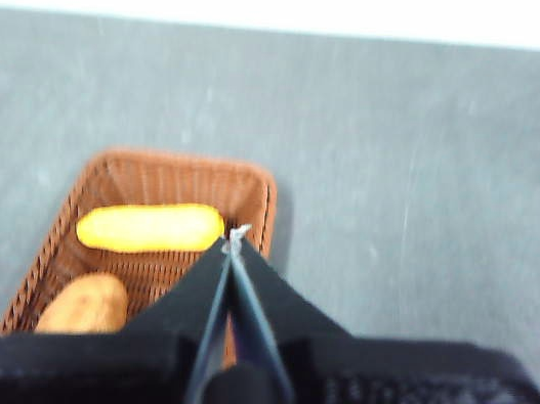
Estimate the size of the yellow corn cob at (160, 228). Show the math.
Physical size ≈ 13.3 cm
Edges: (76, 230), (223, 227)
Apparent size = sqrt((223 - 76)^2 + (230 - 227)^2) = 147 px
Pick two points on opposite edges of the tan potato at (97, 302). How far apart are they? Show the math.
Physical size ≈ 5.8 cm
Edges: (51, 302), (128, 302)
Apparent size = 128 - 51 = 77 px
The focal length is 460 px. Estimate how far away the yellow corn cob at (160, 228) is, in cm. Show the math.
Distance = focal length * physical size / apparent size = 460 * 13.3 / 147 = 41.6 cm
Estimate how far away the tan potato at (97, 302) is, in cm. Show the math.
Distance = focal length * physical size / apparent size = 460 * 5.8 / 77 = 34.6 cm
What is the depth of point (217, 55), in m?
0.696
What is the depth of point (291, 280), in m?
0.445
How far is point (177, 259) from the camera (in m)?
0.445
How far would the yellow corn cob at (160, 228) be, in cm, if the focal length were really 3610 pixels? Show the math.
Distance = focal length * physical size / apparent size = 3610 * 13.3 / 147 = 326.6 cm
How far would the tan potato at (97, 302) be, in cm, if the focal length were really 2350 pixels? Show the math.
Distance = focal length * physical size / apparent size = 2350 * 5.8 / 77 = 177.0 cm
